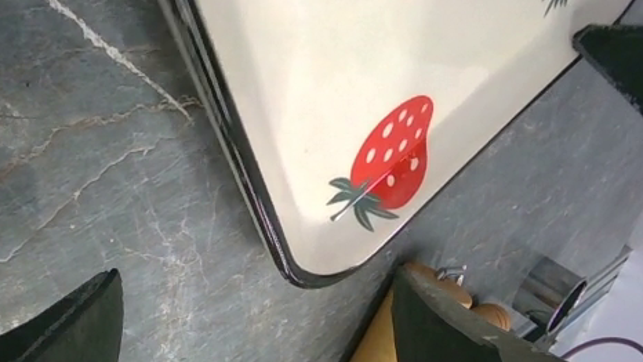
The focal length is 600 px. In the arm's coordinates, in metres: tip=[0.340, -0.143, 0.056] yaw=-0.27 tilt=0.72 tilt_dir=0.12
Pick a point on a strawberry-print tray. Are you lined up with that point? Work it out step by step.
Strawberry-print tray: at (371, 32)
Spot straight below the gripper: (156, 194)
Offset right in the picture ≈ 0.088 m
Offset up in the picture ≈ 0.031 m
Picture right, in the arm's axes = (cos(yaw), sin(yaw)) = (cos(-0.27), sin(-0.27)) = (0.964, -0.267)
Picture up, in the arm's axes = (-sin(yaw), cos(yaw)) = (0.267, 0.964)
Move = offset right * picture right + offset up * picture up = 0.088 * (0.964, -0.267) + 0.031 * (0.267, 0.964) = (0.093, 0.006) m
Goal = tip + move = (0.340, -0.143) + (0.093, 0.006) = (0.433, -0.137) m
Length of the move = sqrt(0.093^2 + 0.006^2) = 0.093 m
Lined up (within 0.02 m)? 0.093 >= 0.02, so no
